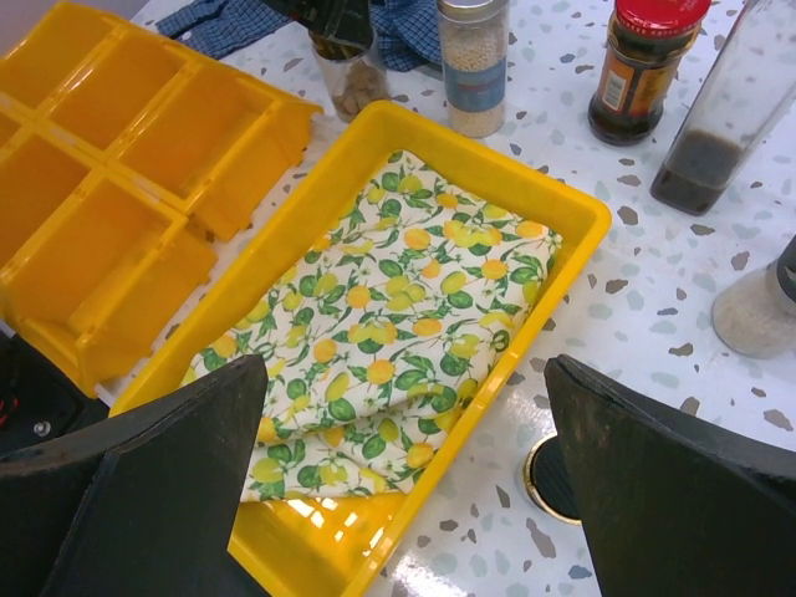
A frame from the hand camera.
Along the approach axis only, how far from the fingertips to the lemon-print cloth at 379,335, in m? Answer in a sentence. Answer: The along-axis distance from the fingertips to the lemon-print cloth at 379,335 works out to 0.149 m.
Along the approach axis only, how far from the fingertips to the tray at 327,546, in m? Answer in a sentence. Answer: The along-axis distance from the fingertips to the tray at 327,546 works out to 0.017 m.
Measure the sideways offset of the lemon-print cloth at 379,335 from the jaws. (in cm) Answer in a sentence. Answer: The left/right displacement of the lemon-print cloth at 379,335 relative to the tool tip is 2.1 cm to the left.
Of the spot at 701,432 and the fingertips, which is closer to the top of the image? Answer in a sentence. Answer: The fingertips are nearer the top of the image than the spot at 701,432.
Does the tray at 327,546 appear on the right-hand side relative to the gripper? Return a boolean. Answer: false
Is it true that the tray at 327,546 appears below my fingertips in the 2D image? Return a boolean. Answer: True.
